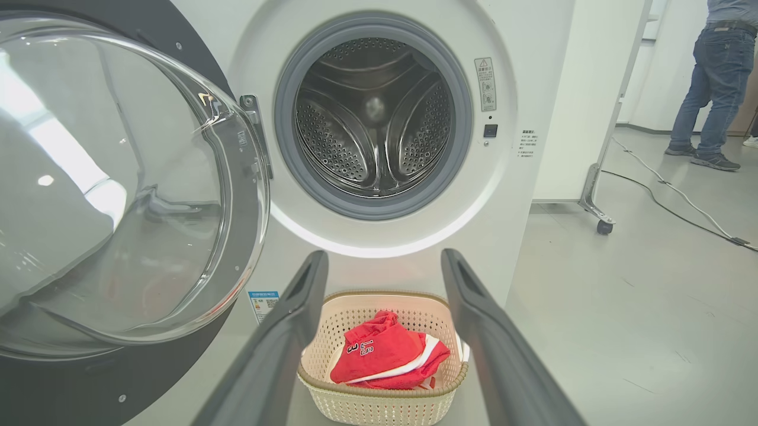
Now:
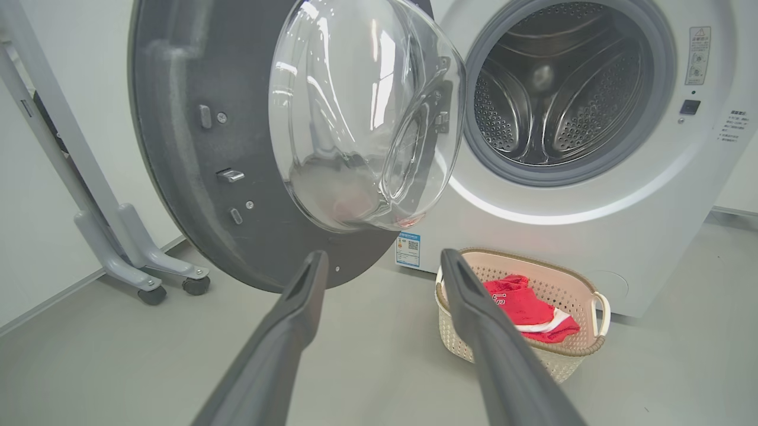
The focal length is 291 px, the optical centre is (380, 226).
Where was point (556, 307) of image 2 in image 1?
[427, 333]
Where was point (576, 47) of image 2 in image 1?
[397, 79]
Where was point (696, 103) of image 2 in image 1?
[495, 126]
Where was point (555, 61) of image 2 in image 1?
[382, 92]
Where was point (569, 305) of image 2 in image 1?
[438, 327]
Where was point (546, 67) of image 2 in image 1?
[375, 99]
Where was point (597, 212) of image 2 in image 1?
[439, 234]
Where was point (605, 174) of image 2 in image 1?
[438, 198]
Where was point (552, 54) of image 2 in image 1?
[377, 86]
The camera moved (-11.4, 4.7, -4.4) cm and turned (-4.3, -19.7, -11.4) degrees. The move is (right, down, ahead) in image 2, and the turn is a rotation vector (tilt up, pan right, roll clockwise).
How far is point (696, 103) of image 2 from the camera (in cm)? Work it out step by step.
Match in image 1: (495, 126)
Lens distortion: too large to triangulate
Depth ≈ 42.4 cm
